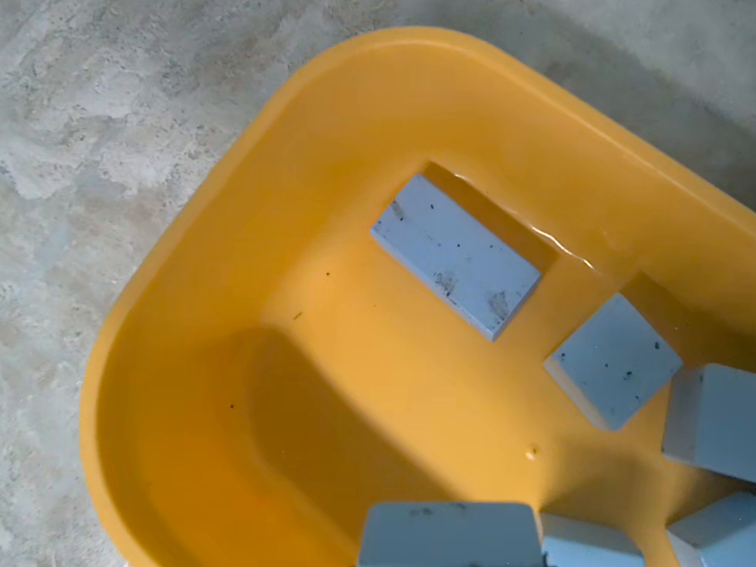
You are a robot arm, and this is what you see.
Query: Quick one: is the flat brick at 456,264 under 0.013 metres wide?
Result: no
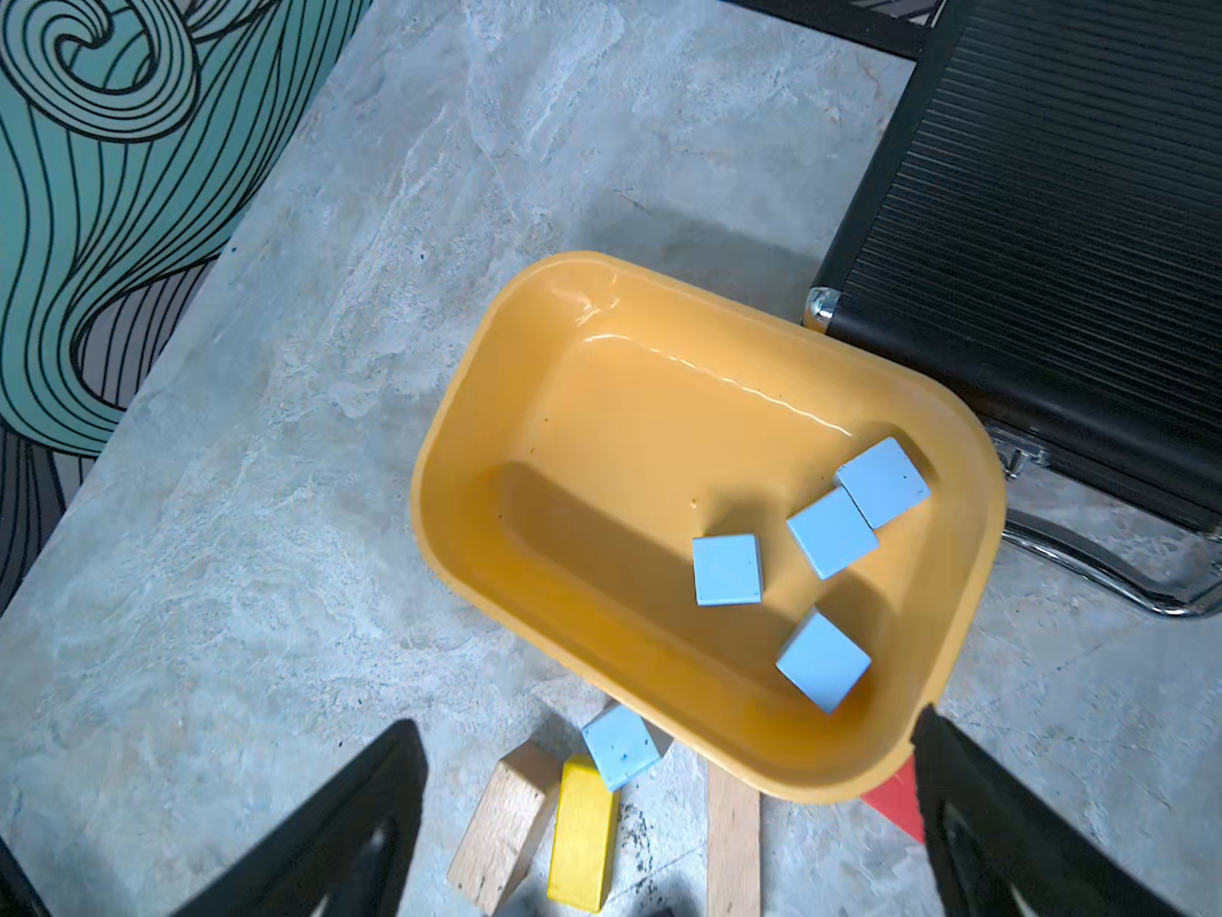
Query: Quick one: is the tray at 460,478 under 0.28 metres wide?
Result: yes
